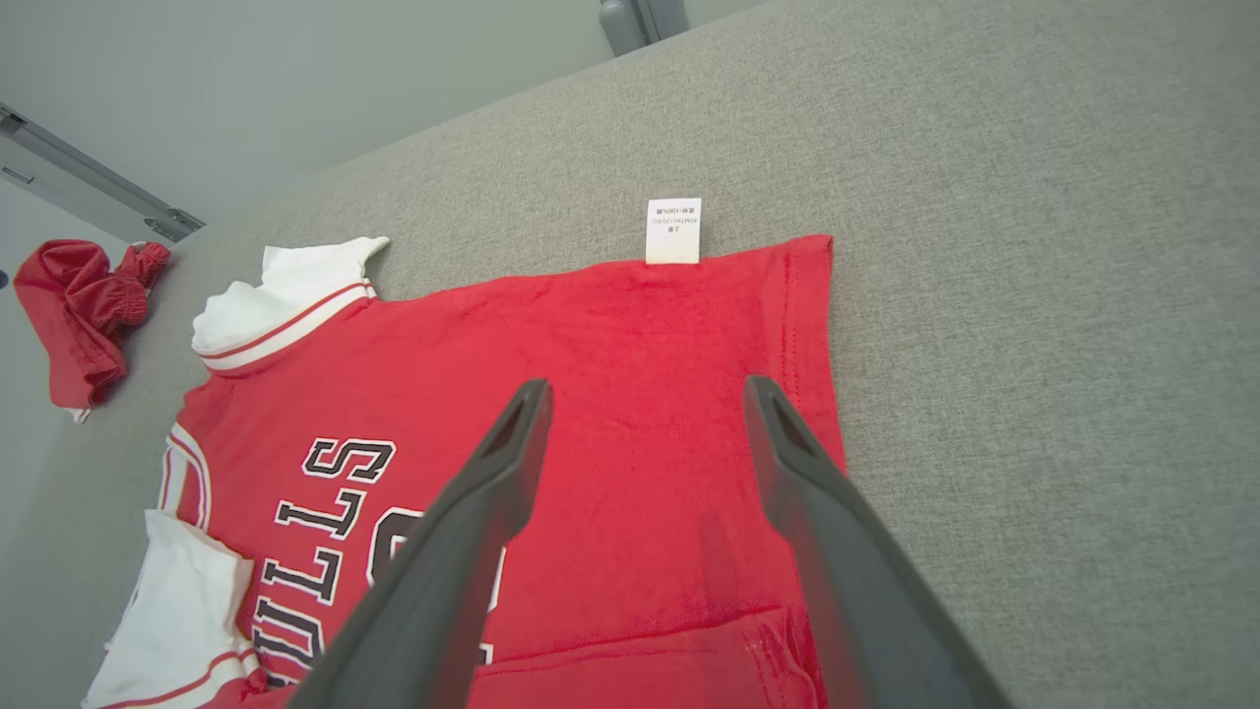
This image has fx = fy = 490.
direction to move the red cloth near column 85, row 303 to reach the white label near column 671, row 213, left or right: right
If the white label near column 671, row 213 were picked up and set down at the garment near column 339, row 415, it would have traveled across the image to the left.
For the red cloth near column 85, row 303 versus the garment near column 339, row 415 in the camera frame, the vertical direction is up.
Compared with the red cloth near column 85, row 303, the garment near column 339, row 415 is, in distance from the camera, closer.
Relative to the white label near column 671, row 213, the red cloth near column 85, row 303 in camera depth is farther.
Looking at the image, the white label near column 671, row 213 is positioned relative to the garment near column 339, row 415 in this vertical direction: up.
